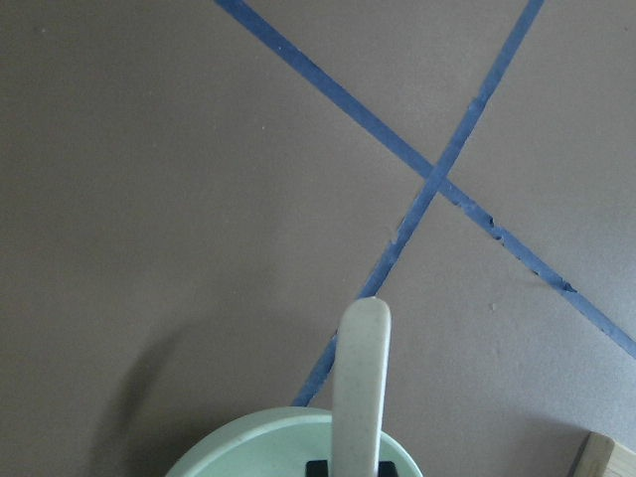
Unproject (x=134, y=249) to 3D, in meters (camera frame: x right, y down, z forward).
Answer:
(-0.085, 0.004, 0.213)

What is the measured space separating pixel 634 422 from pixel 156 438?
341 millimetres

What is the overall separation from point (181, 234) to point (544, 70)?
0.823 feet

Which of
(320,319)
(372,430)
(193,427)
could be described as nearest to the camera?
(372,430)

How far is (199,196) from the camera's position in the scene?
0.223 metres

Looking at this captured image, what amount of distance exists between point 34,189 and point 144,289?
0.208 feet

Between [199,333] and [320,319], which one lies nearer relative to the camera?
[199,333]

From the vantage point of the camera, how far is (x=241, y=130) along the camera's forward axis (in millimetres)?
230

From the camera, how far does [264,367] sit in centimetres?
23.8

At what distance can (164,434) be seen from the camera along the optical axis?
22.0cm

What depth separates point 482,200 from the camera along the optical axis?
0.285 m

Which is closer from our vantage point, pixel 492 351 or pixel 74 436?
pixel 74 436

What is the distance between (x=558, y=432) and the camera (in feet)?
1.035

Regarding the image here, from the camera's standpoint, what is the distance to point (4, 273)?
0.195m

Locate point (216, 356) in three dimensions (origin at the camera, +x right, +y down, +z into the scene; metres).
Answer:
(-0.051, 0.057, 0.228)

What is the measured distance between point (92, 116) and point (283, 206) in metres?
0.096

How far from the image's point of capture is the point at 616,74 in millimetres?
324

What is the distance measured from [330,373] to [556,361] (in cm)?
16.7

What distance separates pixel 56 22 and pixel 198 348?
0.159 meters

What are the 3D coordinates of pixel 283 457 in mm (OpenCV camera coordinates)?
(-17, 107, 228)

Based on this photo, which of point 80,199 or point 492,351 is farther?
point 492,351

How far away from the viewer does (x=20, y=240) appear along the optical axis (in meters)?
0.197

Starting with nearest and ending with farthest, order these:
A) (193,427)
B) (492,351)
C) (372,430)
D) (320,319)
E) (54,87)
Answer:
(372,430)
(54,87)
(193,427)
(320,319)
(492,351)
